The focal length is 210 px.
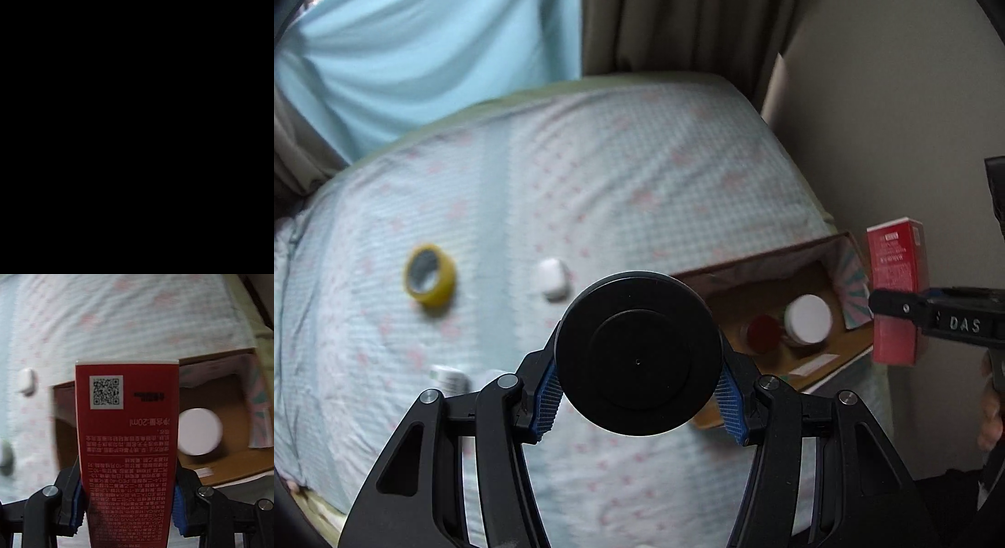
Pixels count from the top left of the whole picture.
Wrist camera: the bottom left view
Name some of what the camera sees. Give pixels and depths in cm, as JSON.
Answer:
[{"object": "open cardboard box", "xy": [265, 462], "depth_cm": 23.1}, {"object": "red carton", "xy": [128, 438], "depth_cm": 7.9}]

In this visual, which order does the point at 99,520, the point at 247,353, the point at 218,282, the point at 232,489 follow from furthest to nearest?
1. the point at 218,282
2. the point at 232,489
3. the point at 247,353
4. the point at 99,520

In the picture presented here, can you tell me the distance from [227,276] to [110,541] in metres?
0.515

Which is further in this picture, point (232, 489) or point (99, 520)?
point (232, 489)

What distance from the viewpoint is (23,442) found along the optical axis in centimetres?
40.8

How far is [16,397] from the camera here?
42.6 cm

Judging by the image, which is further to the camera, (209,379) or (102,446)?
(209,379)

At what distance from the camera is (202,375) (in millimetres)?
309

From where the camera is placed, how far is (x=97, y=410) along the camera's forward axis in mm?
77

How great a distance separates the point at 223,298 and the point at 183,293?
0.283 feet

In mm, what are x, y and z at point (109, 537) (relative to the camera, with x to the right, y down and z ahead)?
(-13, 63, 87)

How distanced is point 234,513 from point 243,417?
0.291 meters

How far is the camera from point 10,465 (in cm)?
40.5

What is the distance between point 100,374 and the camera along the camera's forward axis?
0.245ft

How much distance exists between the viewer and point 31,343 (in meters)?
0.437

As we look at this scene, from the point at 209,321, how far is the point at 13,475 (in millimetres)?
539

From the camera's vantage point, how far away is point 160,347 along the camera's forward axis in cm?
37.3

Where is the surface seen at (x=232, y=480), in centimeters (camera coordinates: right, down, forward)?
(12.2, 8.8, 23.0)
